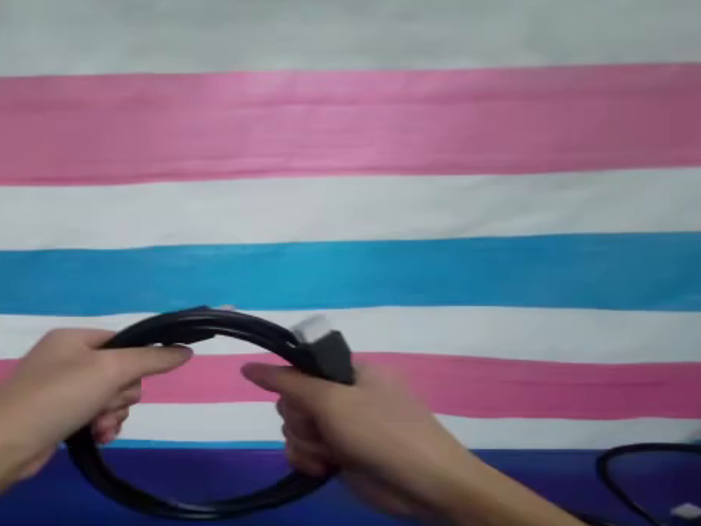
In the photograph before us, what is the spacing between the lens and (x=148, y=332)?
0.683 feet

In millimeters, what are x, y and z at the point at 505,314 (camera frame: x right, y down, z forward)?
(121, 61, 485)

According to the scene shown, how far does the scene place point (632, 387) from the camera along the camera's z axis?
519mm

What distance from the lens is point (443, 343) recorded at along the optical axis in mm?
474

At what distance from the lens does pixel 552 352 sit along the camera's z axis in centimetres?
49.3

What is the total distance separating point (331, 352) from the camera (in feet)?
0.732

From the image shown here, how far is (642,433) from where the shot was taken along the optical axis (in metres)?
0.576

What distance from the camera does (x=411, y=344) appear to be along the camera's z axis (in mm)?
467

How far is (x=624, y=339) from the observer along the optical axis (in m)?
0.507

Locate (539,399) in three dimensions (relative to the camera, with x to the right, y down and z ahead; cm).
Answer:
(15.9, 15.9, 49.5)

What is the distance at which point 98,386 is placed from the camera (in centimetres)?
16.3
